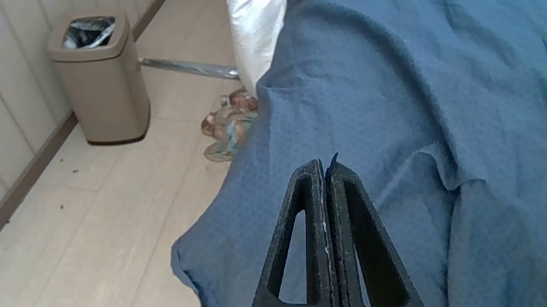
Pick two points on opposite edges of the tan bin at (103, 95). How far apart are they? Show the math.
Physical size: about 33.9 cm
Endpoints: (81, 10), (116, 144)
Apparent size = sqrt((116 - 81)^2 + (144 - 10)^2) = 138 px
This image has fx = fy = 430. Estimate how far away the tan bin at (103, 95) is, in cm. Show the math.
Distance = focal length * physical size / apparent size = 430 * 33.9 / 138 = 105.6 cm
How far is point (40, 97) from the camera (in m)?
1.052
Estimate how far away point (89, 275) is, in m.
0.906
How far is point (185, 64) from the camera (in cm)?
137.5
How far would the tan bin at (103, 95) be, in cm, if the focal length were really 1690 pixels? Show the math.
Distance = focal length * physical size / apparent size = 1690 * 33.9 / 138 = 415.2 cm
